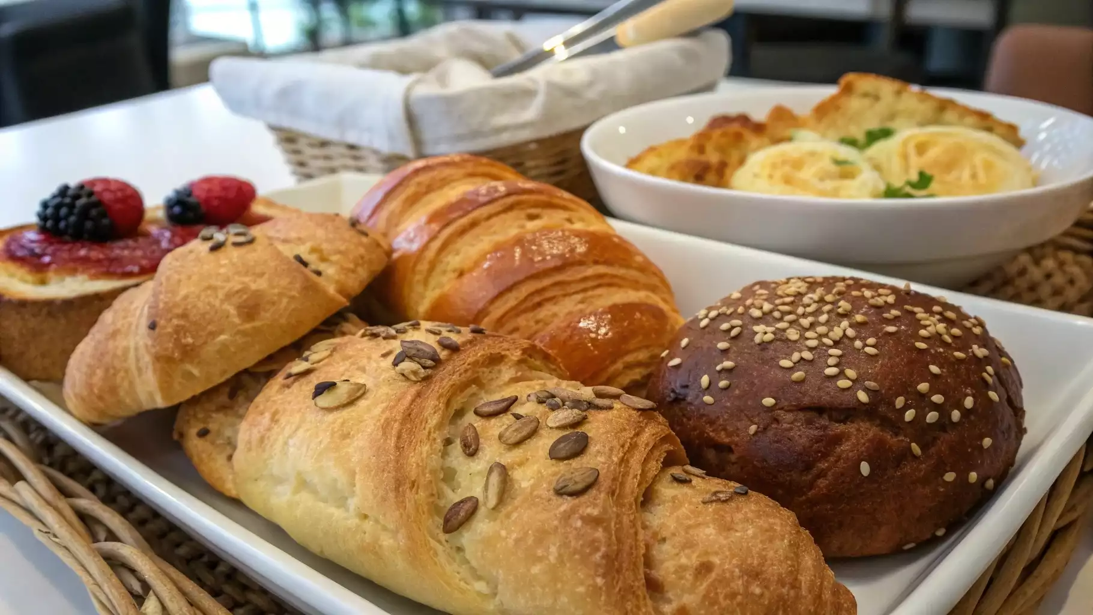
Prompt: Could you tell me whether the dark brown bread roll @ (845, 405) would fit into a gap 200 mm wide? Write 1 for yes and 0 for no.
Response: 1

Prompt: How far away from the viewer does the white cloth napkin sit? Tell me briefly.
Response: About 484 mm from the camera.

Prompt: Depth of the dark brown bread roll @ (845, 405) from the viewer? Tell me briefly.
Response: About 307 mm from the camera.

